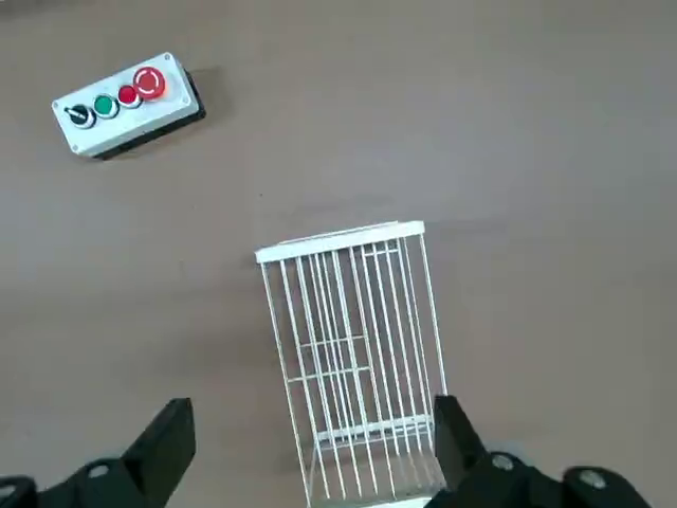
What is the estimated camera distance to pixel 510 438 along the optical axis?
0.626 meters

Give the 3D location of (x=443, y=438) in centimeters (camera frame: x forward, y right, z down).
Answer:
(12.4, 3.2, 5.6)

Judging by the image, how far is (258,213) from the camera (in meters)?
0.597

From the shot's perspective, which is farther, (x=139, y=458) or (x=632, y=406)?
(x=632, y=406)

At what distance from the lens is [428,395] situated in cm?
62.1

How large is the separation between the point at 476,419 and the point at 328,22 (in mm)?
624

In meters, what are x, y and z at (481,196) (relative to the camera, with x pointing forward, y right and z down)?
(0.595, 0.207, -0.087)

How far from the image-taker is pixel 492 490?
8.7 centimetres

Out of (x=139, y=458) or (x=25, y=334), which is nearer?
(x=139, y=458)

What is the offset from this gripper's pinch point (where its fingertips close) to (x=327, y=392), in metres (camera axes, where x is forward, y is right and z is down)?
(0.464, -0.010, 0.152)

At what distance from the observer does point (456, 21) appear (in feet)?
1.884

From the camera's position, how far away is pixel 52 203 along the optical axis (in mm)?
594

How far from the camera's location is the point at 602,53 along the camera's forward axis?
57.8cm

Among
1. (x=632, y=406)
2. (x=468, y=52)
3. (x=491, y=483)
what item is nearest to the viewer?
(x=491, y=483)

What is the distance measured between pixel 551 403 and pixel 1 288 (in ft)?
2.776

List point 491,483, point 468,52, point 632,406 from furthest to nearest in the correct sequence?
point 632,406
point 468,52
point 491,483

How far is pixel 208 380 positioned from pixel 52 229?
32.1 centimetres

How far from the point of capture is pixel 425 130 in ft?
1.925

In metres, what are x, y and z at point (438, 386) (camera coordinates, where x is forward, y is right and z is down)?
(0.620, 0.150, 0.199)

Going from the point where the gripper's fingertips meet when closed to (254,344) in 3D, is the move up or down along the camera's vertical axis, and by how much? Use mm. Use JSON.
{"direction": "down", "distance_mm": 78}

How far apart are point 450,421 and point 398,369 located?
0.517 meters

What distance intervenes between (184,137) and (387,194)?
0.304m

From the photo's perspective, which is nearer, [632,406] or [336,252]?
[336,252]

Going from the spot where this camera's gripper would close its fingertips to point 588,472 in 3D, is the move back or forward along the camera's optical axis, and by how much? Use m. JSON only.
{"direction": "back", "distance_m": 0.065}

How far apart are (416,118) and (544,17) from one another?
0.228 meters

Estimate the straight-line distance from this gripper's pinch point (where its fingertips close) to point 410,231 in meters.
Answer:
0.293

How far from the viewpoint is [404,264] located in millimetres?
603
